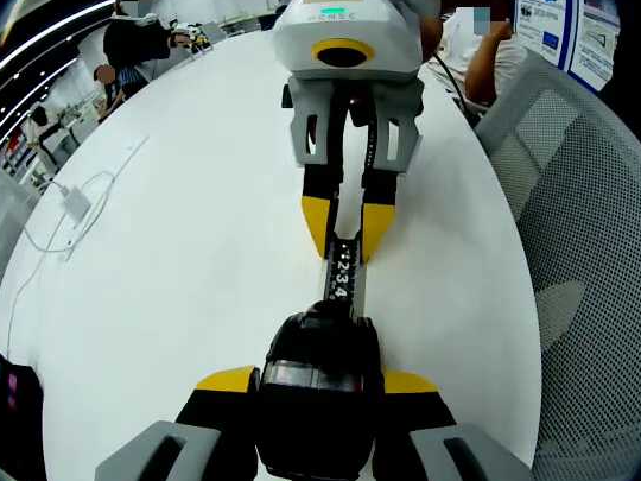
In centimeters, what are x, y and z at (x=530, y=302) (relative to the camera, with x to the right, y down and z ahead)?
(17.9, 5.0, 15.4)

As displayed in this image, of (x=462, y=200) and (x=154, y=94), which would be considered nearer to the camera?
(x=462, y=200)

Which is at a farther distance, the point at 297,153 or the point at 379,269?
the point at 379,269

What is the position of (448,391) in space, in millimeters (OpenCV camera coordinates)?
(88, 102, 134)

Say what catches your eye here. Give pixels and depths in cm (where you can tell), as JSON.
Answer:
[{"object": "grey mesh chair", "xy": [598, 261]}, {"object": "black tape measure case", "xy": [318, 399], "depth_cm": 7.2}]

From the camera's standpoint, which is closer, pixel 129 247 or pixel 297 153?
pixel 297 153

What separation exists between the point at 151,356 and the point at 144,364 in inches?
0.46

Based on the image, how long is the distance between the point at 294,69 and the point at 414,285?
0.170 metres

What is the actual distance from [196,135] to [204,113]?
9.6 centimetres

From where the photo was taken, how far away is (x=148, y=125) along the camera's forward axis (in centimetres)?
45.9

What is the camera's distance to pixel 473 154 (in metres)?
0.256

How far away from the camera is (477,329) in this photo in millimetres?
153

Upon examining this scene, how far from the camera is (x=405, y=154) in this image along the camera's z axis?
0.148 m

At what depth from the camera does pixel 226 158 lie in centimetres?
29.9

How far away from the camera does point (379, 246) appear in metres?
0.202

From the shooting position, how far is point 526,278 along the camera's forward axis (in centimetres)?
16.6

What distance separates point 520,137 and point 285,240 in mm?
296

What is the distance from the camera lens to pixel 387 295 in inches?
7.03
